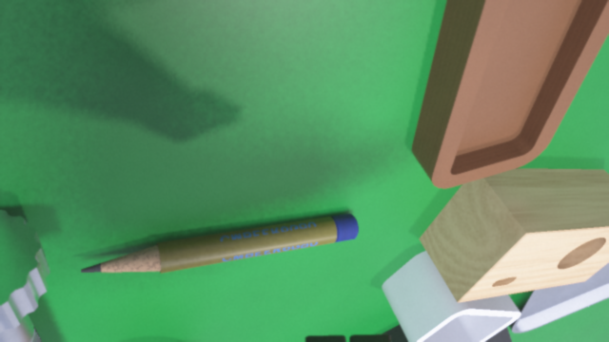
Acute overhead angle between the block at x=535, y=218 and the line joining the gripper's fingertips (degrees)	23
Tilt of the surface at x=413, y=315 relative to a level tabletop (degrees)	90
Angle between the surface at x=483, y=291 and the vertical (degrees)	90
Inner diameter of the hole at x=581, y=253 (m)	0.027
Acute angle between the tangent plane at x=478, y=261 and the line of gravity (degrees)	0
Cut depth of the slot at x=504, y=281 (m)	0.003
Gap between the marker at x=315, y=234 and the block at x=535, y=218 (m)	0.056
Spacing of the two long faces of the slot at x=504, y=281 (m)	0.007
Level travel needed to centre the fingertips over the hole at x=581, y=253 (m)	0.172
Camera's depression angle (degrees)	38
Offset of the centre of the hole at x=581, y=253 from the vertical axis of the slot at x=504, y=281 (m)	0.046
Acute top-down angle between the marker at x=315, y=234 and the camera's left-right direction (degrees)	13
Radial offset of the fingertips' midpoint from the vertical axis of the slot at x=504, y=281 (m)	0.134
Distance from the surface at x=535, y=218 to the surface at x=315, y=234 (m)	0.099
